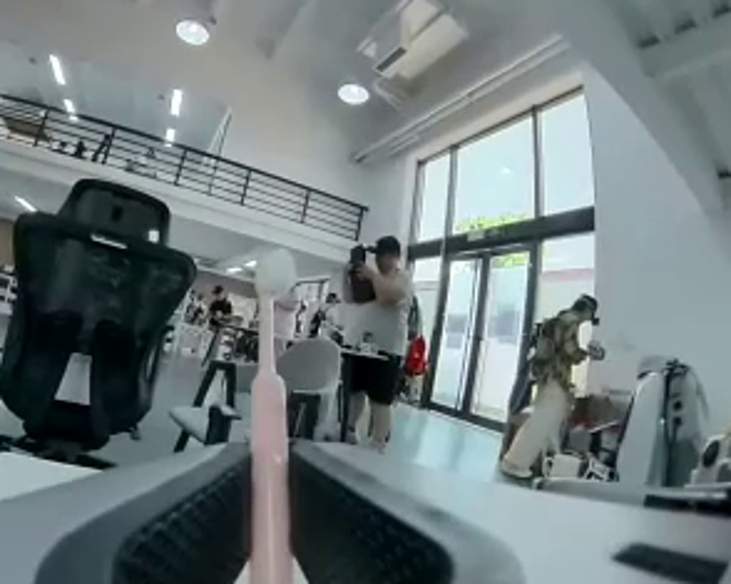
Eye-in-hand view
Estimate depth: point (386,60). Report lengths in metres.
4.54 meters

Please tell me the depth of point (560,113) as seen from the camera. Report lengths in metres.
4.57 meters

Could you check which is nearer to the camera, point (423,359) or point (354,393)?
Point (354,393)

What's the 3D distance point (279,16) to point (354,393)? Report lengths in metres.
5.54 meters

